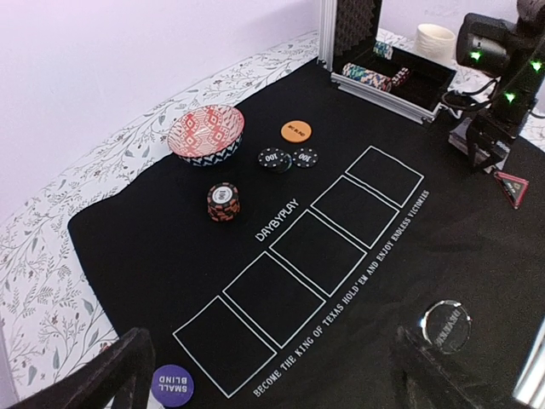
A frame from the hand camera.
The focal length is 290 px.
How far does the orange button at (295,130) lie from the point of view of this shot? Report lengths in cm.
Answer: approximately 45.7 cm
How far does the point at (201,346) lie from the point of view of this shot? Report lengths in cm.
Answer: approximately 28.4 cm
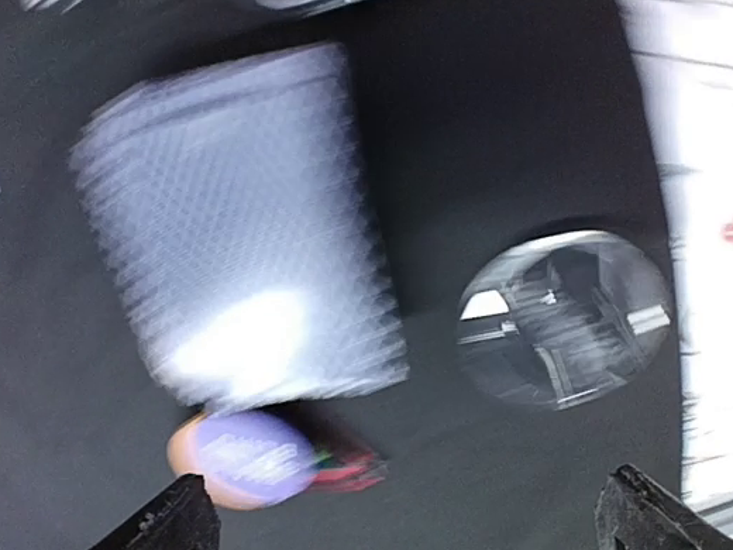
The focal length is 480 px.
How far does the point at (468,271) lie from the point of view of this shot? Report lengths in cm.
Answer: approximately 14.5 cm
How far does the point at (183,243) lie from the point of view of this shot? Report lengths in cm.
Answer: approximately 12.3 cm
